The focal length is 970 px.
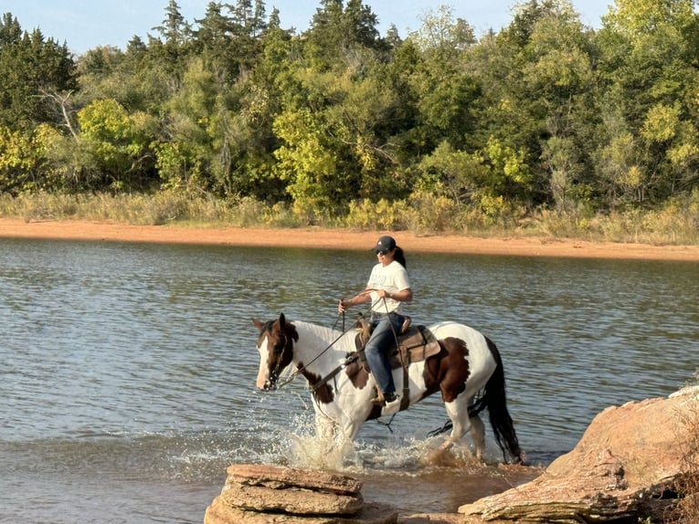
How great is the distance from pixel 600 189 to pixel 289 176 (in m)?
14.9

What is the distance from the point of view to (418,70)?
4903 centimetres

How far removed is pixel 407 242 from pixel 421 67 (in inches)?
471

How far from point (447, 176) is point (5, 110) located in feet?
82.9

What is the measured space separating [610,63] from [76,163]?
90.1 feet

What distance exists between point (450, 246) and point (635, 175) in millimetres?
9877

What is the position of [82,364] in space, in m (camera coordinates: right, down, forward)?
(-4.33, 1.67, 15.78)

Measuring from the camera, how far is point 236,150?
48654 mm

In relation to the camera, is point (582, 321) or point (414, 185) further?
point (414, 185)

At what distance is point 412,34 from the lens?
2699 inches

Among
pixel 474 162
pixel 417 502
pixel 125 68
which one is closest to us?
pixel 417 502

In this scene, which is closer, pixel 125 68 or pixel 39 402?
pixel 39 402

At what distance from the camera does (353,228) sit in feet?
145

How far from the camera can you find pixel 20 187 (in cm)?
5262

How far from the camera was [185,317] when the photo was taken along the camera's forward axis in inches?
833

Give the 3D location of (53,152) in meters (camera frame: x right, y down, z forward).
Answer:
(-15.31, -5.65, 50.24)

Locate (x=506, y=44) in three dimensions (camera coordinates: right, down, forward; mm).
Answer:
(8816, -12224, 54504)

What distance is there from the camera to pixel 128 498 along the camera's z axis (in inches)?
361

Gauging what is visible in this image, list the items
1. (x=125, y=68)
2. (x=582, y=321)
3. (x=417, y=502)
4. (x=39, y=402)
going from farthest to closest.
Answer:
(x=125, y=68), (x=582, y=321), (x=39, y=402), (x=417, y=502)

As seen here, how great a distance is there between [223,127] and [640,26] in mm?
23237

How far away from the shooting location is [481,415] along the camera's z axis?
11.2 metres

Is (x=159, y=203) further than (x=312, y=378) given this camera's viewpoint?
Yes

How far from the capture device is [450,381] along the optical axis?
1025 centimetres
